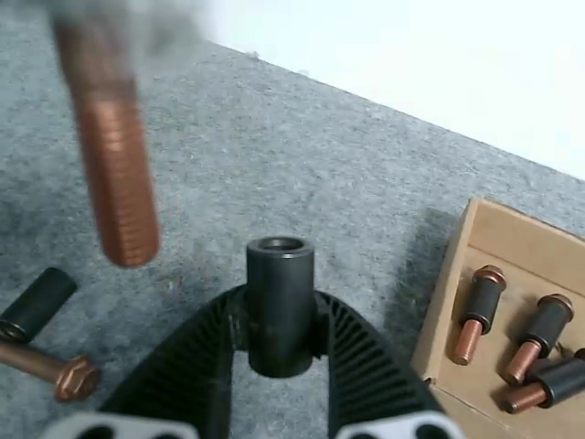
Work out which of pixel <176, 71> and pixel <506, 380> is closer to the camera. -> Pixel <506, 380>
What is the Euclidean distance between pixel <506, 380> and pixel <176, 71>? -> About 14.8 in
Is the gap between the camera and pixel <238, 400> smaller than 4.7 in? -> No
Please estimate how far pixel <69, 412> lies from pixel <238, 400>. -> About 2.8 in
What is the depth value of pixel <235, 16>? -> About 17.8 in
